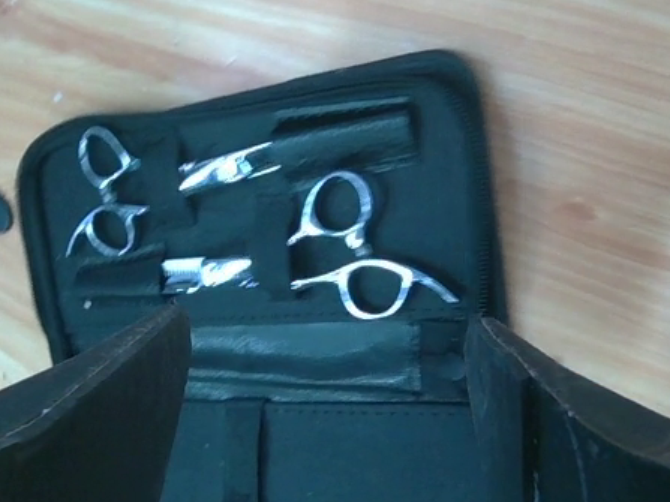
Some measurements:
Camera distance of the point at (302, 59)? Approx. 9.6 in.
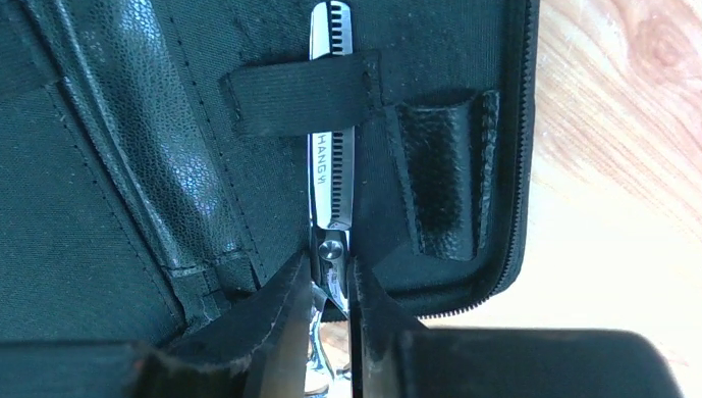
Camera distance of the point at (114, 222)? Approx. 5.0 in.
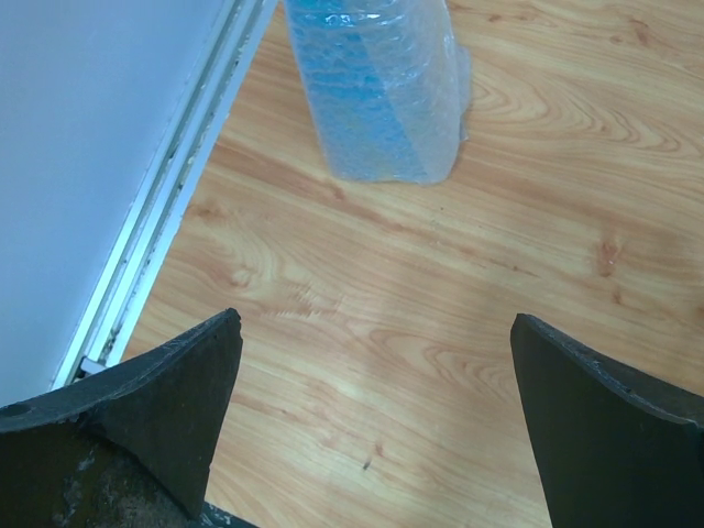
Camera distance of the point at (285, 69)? Approx. 15.7 in.
